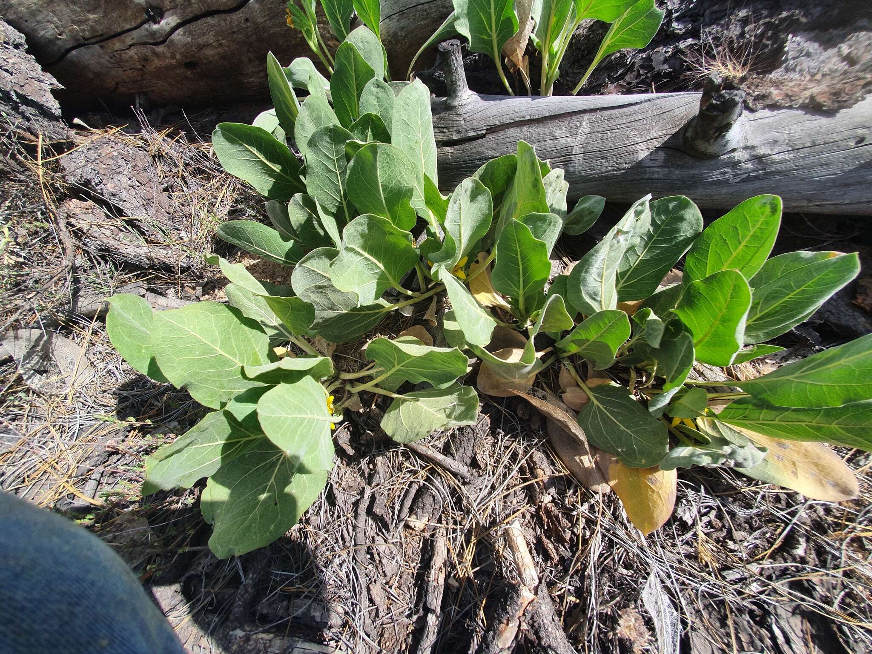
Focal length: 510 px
1. With the gripper opened to 2 cm, will the log knot at <715, 119> fit between the fingers?
No
2. how big is the log knot at <715, 119> lengthwise
Answer in cm. No need to be exact.
8 cm
3. how wide is the broad green leaf at <257, 498>, more than 3.6 cm?
Yes
4. Please tell me the depth of the log knot at <715, 119> as seen from the camera. Answer in cm. No need to be exact.
48 cm
5. Not the pixel distance, the real one: how far is the broad green leaf at <257, 498> from the log knot at <715, 119>, in cm? No need to be exact.
55 cm
6. How far is the yellowing leaf at <803, 468> from me, looking through this camera, in cm? No need to be exact.
45 cm
7. Estimate, in the real 3D scene, the distance from the yellowing leaf at <803, 468> to the plant stem at <376, 391>. Answer in cm. No need to be exact.
40 cm
